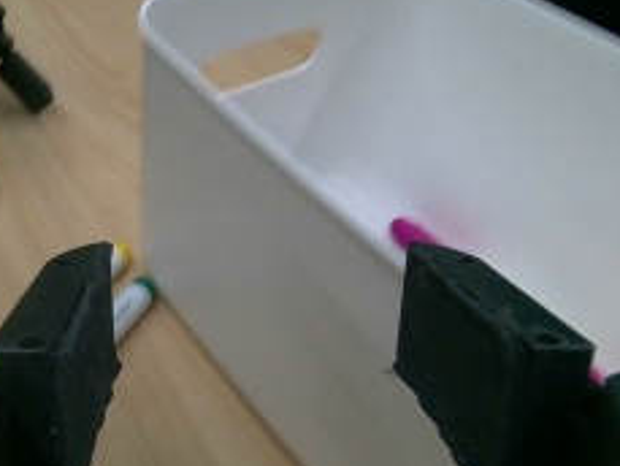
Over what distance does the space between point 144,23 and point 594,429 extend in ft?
0.626

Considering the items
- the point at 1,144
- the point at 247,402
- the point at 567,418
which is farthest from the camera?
the point at 1,144

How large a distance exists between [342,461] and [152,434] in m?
0.085

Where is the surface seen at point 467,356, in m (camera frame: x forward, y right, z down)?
(0.083, 0.020, 0.017)

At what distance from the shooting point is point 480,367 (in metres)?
0.080

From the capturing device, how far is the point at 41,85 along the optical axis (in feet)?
1.217

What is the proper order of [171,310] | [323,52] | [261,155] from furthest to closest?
[323,52] > [171,310] > [261,155]

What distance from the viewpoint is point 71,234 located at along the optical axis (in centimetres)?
32.2

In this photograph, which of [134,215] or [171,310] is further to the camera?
[134,215]

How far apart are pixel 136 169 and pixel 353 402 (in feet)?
0.757

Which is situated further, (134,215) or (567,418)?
(134,215)

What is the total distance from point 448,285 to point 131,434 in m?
0.210

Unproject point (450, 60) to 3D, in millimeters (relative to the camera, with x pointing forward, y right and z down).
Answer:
(328, 72, -90)

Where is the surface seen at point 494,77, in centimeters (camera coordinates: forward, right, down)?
(31.7, 9.0, -7.8)

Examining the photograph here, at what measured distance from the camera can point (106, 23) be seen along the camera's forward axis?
48.5cm

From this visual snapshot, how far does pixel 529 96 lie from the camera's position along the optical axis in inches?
12.16

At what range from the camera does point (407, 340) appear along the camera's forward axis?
0.100 metres

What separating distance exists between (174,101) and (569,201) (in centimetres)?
20.8

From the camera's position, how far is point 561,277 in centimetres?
33.3

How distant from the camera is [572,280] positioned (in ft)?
1.080

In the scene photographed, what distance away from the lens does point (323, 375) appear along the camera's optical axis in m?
0.215

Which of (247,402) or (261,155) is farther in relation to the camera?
(247,402)

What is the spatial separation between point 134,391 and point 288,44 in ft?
1.162
